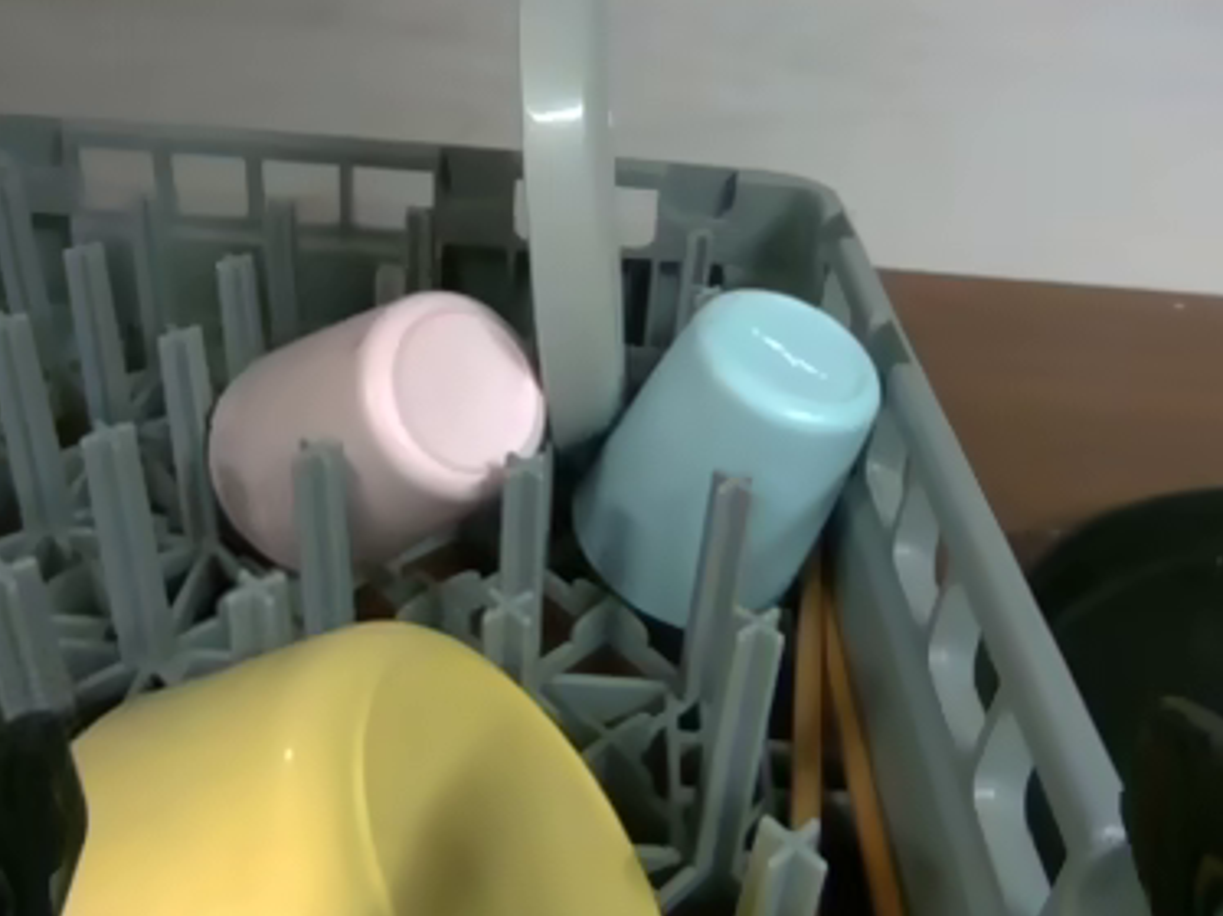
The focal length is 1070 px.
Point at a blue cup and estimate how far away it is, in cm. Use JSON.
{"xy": [757, 400], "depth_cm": 28.5}
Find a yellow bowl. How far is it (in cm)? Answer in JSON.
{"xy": [351, 812], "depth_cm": 14.1}
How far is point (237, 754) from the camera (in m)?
0.146
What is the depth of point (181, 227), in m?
0.432
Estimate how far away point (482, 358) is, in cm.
28.3
